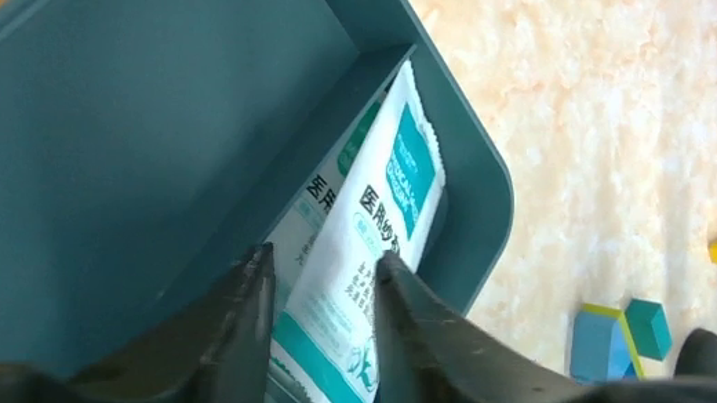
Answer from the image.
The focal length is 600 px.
How far must I push the gripper forward so the fingertips line up with the dark teal compartment tray at pixel (32, 204)?
Answer: approx. 0.6 centimeters
To get my fingers lined up with the dark teal compartment tray at pixel (32, 204), which way and how far do I move sideways?
Answer: left: 6.8 centimeters
